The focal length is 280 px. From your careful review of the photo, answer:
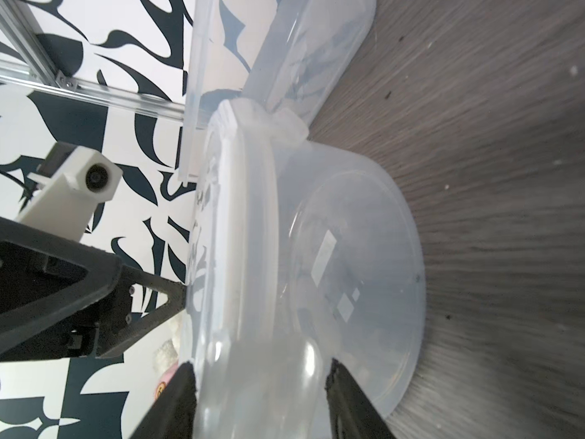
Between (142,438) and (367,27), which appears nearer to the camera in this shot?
(142,438)

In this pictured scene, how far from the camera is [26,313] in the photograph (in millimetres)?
116

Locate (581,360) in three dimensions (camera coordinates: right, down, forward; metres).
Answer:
(0.071, 0.032, 0.075)

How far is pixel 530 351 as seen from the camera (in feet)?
0.276

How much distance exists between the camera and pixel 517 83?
95 millimetres

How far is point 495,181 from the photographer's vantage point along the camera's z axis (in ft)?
0.321

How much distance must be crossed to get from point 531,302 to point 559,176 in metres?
0.034

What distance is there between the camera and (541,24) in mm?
90

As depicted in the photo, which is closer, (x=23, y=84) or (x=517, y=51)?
(x=517, y=51)

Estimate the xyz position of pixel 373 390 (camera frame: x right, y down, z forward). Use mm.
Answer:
(32, 65, 118)

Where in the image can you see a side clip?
(275, 397)

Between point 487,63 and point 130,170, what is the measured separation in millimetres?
734

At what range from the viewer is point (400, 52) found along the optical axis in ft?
0.485

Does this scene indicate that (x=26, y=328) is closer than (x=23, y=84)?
Yes

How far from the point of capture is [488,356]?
0.094 m

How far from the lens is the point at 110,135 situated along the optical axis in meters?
0.652

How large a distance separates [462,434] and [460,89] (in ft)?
0.378

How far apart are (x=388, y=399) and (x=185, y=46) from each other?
0.591 m
